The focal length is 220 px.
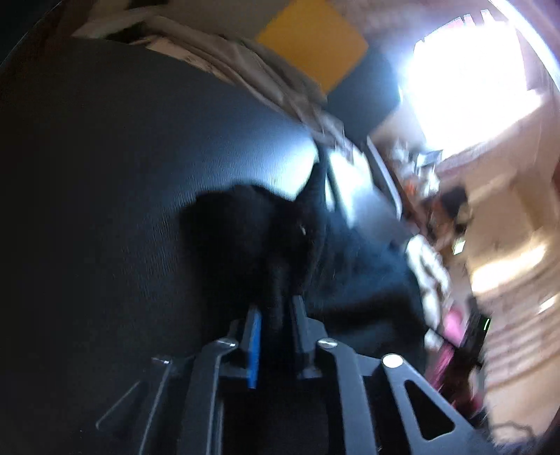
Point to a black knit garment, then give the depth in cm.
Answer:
[266, 238], 14.2 cm

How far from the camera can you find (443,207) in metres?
1.832

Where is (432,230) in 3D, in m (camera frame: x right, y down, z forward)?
(1.476, -0.117, 1.632)

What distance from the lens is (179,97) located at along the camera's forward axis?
0.181 metres

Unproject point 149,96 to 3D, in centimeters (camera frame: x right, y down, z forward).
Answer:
(-13.0, -15.2, 15.4)

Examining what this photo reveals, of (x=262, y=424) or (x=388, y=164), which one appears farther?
(x=388, y=164)

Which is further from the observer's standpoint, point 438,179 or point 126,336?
point 438,179

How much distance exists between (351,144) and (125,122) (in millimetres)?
936

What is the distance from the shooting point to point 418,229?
1495 millimetres

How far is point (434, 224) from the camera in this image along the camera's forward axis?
165.7 centimetres

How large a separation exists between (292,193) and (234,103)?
6.05 inches

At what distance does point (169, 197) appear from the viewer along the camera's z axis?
137mm

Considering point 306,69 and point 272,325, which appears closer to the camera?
point 272,325

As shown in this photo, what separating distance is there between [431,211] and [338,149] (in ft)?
5.243

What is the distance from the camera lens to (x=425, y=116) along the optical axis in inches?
41.93

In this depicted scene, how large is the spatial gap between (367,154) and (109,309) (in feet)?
3.892

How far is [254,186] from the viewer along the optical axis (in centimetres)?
16.2

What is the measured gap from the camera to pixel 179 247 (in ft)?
0.422
